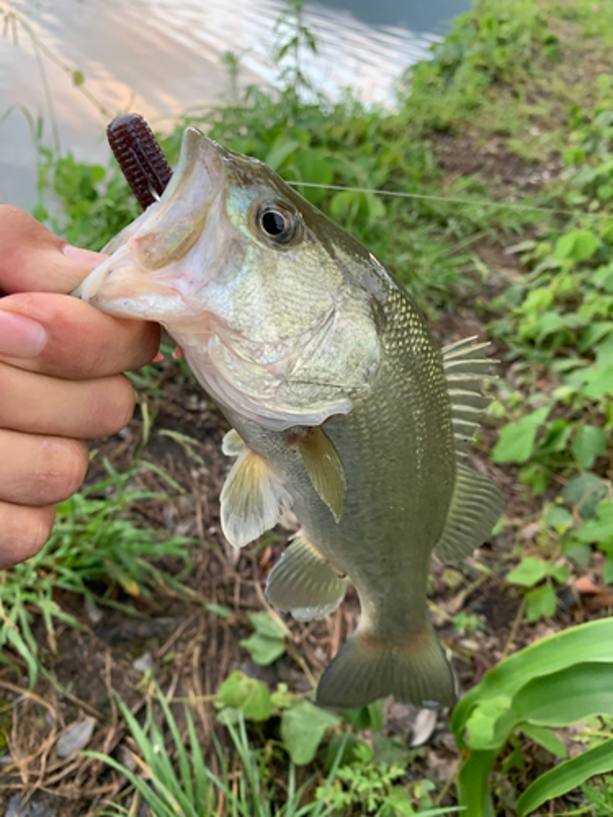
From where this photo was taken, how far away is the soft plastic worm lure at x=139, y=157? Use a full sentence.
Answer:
The camera is separated from the soft plastic worm lure at x=139, y=157 by 8.1 inches.
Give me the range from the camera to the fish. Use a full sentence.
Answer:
The range from the camera to the fish is 9.1 inches.
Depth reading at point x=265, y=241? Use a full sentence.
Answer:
Point x=265, y=241 lies at roughly 8.5 inches from the camera.
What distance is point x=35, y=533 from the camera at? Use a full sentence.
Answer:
As far as I can tell, point x=35, y=533 is 8.9 inches from the camera.
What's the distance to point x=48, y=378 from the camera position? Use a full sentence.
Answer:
Measured from the camera, point x=48, y=378 is 8.3 inches away.
